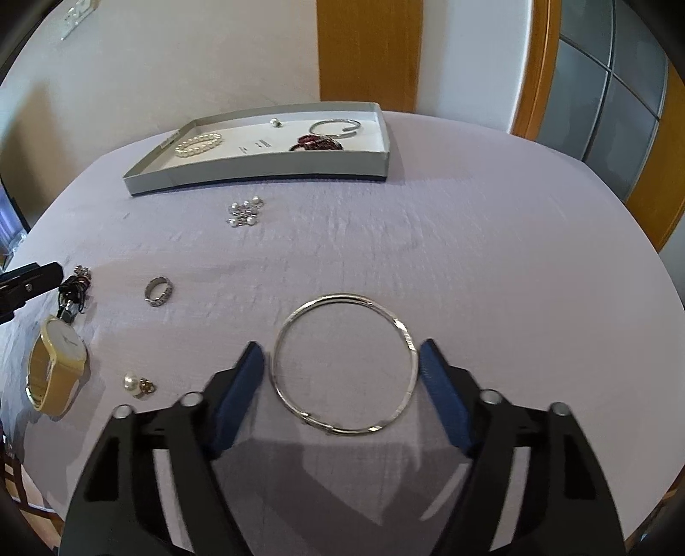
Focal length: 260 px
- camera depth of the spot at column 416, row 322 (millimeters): 135
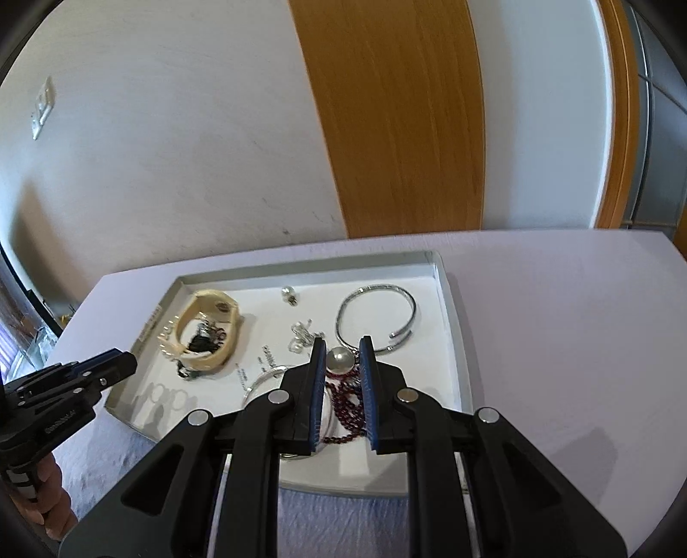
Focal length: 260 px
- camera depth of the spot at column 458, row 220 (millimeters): 276
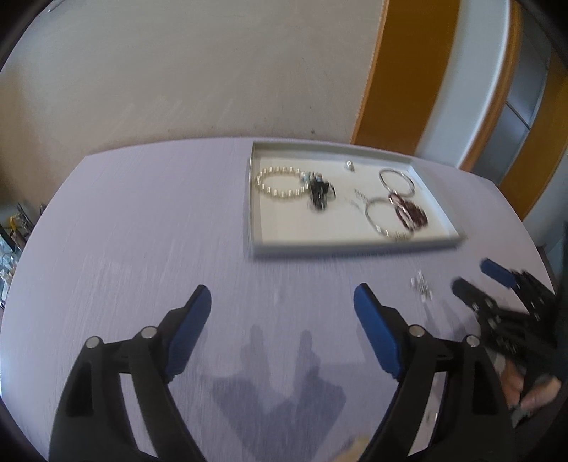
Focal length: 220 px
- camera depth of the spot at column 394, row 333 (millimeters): 71
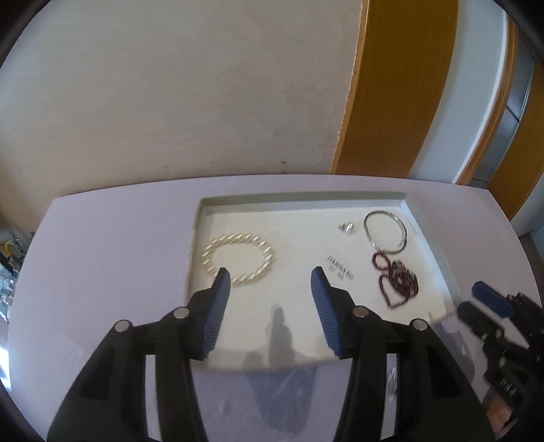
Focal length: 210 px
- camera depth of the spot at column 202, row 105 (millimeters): 238
